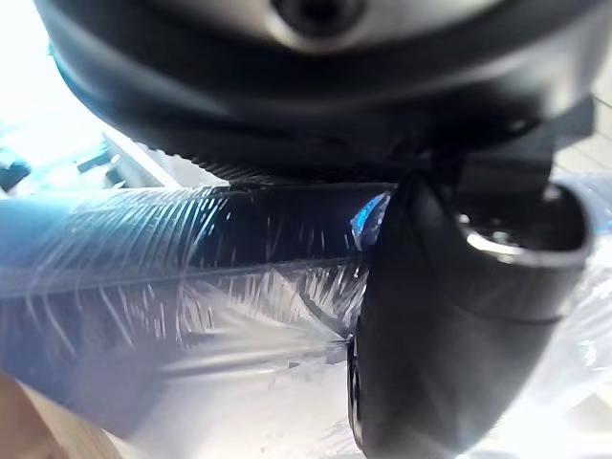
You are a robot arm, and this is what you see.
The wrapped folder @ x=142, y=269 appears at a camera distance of 0.058 metres.
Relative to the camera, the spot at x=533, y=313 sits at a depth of 0.039 metres.
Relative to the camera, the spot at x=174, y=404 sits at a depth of 0.079 metres.
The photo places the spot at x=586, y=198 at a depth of 0.056 metres.
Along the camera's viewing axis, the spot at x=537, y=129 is 0.043 metres out.
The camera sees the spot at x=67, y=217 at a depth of 0.060 metres.
